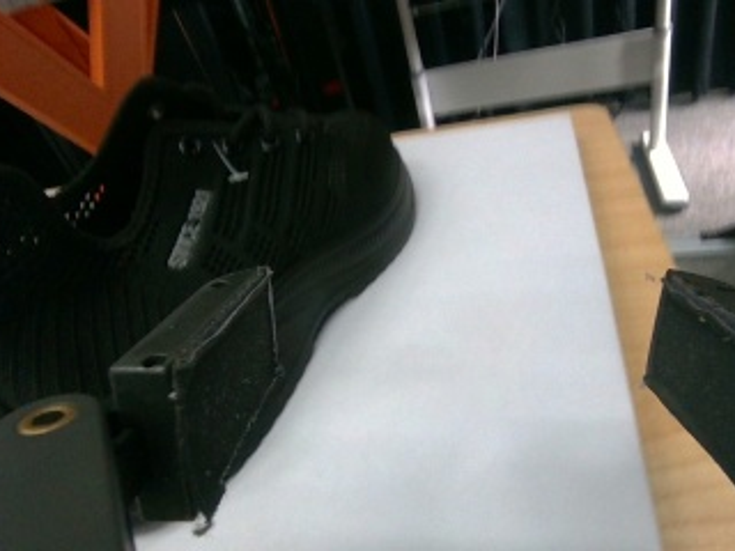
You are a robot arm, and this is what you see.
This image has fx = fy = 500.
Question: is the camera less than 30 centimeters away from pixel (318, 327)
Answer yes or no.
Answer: Yes.

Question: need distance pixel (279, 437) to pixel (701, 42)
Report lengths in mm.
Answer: Approx. 2238 millimeters.

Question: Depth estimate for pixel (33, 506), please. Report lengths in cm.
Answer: Approx. 5.3 centimeters.

